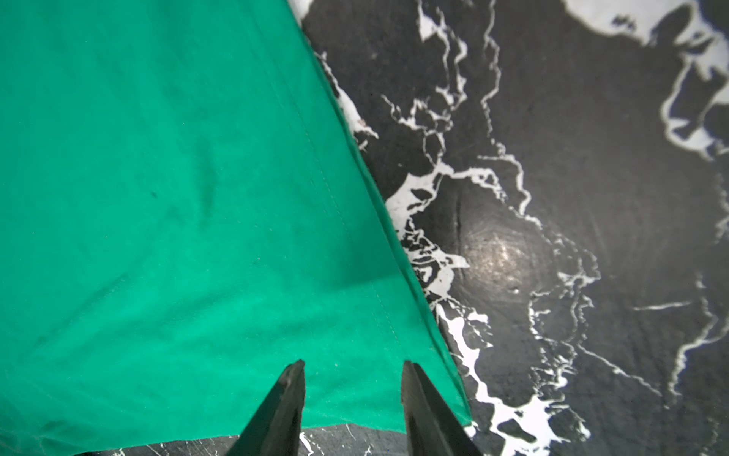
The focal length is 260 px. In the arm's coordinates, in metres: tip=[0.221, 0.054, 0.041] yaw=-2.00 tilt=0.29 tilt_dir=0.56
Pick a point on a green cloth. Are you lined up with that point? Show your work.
Green cloth: pixel (158, 198)
Spot straight below the gripper: (371, 323)
Error right in the picture ≈ -0.115 m
Error up in the picture ≈ 0.052 m
Picture right, in the arm's axes = (cos(yaw), sin(yaw)) = (cos(-2.00), sin(-2.00)) = (-0.416, -0.909)
Picture up, in the arm's axes = (-sin(yaw), cos(yaw)) = (0.909, -0.416)
Move = error right × picture right + error up × picture up = -0.115 × (-0.416, -0.909) + 0.052 × (0.909, -0.416) = (0.095, 0.083) m
Target = tip + move = (0.221, 0.054) + (0.095, 0.083) = (0.316, 0.137) m
Length of the move = √(0.095² + 0.083²) = 0.126 m
Lined up (within 0.02 m)? 0.126 ≥ 0.02, so no
